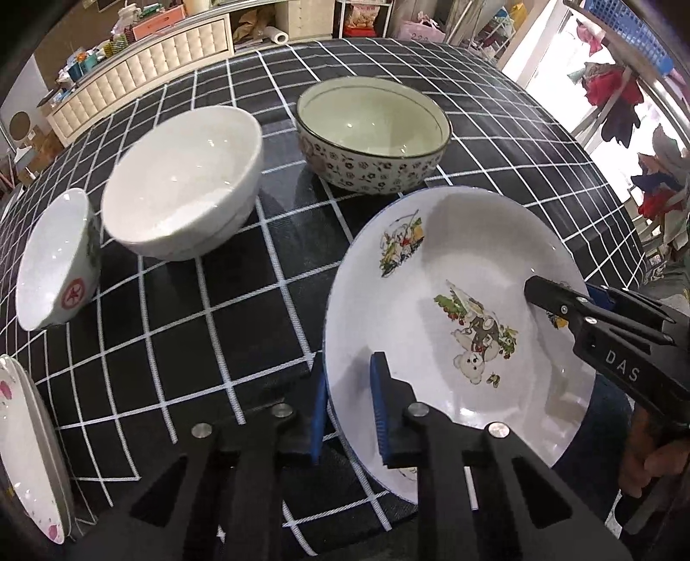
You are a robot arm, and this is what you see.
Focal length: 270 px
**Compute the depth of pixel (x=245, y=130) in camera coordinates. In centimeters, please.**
It's about 13.3 centimeters away.

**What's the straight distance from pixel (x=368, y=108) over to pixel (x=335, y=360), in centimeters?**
It comes to 19.0 centimeters.

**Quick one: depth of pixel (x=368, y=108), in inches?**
Estimated at 7.0 inches.

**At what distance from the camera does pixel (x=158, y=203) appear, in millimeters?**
147 millimeters from the camera.

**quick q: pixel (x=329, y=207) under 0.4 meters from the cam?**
yes

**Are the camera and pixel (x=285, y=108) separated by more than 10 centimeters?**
yes

